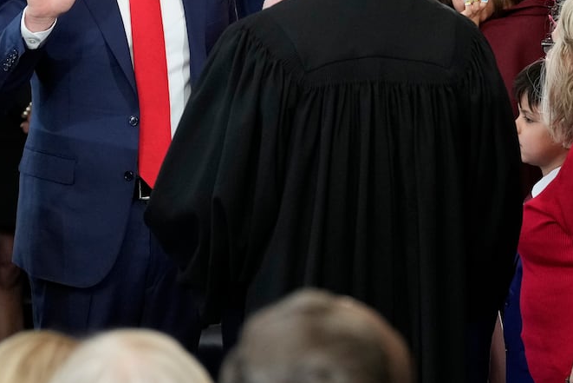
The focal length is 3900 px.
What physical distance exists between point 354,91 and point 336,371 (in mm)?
3652

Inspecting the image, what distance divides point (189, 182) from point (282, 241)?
0.24m

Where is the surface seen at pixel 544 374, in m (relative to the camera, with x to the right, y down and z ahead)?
(0.57, 0.40, 8.54)

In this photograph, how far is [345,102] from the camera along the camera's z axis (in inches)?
310

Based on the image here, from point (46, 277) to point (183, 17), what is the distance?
726mm

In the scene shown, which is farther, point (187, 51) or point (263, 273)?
point (187, 51)

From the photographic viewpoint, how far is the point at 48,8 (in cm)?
885

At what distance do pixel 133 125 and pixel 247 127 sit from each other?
58.7 inches

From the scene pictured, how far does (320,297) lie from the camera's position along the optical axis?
4493 millimetres

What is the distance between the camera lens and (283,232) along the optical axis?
787cm

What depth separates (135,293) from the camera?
9363 mm

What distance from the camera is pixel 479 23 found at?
1084 cm

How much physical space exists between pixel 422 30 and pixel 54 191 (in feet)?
5.24

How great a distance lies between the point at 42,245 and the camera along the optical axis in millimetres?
9343

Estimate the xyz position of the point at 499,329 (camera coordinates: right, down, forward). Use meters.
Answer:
(0.57, 0.37, 10.46)

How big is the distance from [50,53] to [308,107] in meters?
1.61

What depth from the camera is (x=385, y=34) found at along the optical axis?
312 inches

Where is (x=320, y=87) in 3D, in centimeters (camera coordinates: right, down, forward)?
(7, -21, 785)

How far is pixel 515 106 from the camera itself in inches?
399
